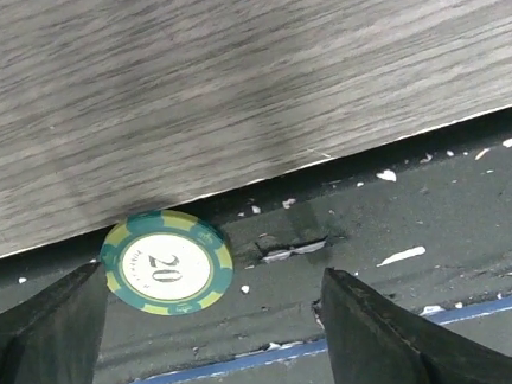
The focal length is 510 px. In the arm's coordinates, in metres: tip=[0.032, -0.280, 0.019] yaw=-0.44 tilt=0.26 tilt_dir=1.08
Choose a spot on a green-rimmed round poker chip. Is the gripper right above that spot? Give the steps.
Green-rimmed round poker chip: at (166, 253)
Going straight down, the gripper lands at: (209, 273)
Offset right in the image ~ -0.012 m
Offset up in the image ~ 0.007 m
Image right, in the arm's axes = (cos(yaw), sin(yaw)) = (cos(-0.44), sin(-0.44)) = (0.905, -0.426)
Image up, in the arm's axes = (-sin(yaw), cos(yaw)) = (0.426, 0.905)
Move = offset right * image right + offset up * image up = -0.012 * (0.905, -0.426) + 0.007 * (0.426, 0.905) = (-0.008, 0.011) m
Goal = tip + move = (0.032, -0.280) + (-0.008, 0.011) = (0.024, -0.269) m
Distance to move = sqrt((-0.008)**2 + 0.011**2) = 0.014 m
Lined up (within 0.02 m)? 0.014 < 0.02, so yes
